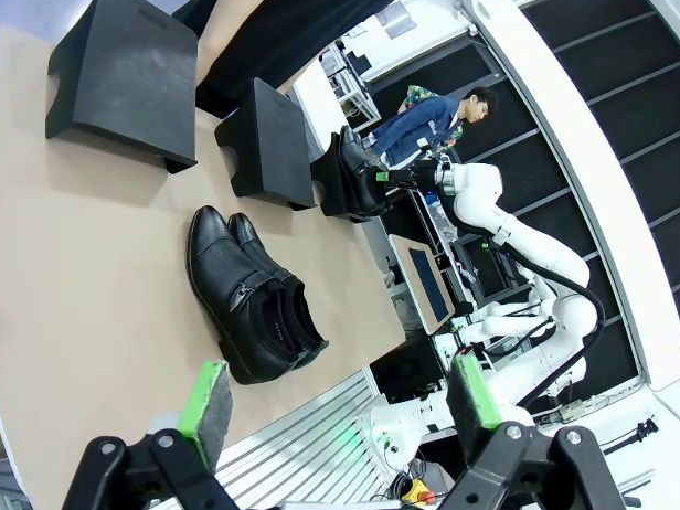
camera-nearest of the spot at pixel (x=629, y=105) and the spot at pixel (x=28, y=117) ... the spot at pixel (x=28, y=117)
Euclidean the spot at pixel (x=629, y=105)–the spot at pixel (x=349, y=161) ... 4.51 m
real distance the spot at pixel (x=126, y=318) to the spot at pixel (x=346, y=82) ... 4.36 m
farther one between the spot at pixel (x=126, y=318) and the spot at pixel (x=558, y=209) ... the spot at pixel (x=558, y=209)
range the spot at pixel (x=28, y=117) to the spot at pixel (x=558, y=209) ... 5.08 m
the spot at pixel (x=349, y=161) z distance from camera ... 1.10 m
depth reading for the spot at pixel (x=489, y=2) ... 4.27 m
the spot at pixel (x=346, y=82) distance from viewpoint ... 4.26 m
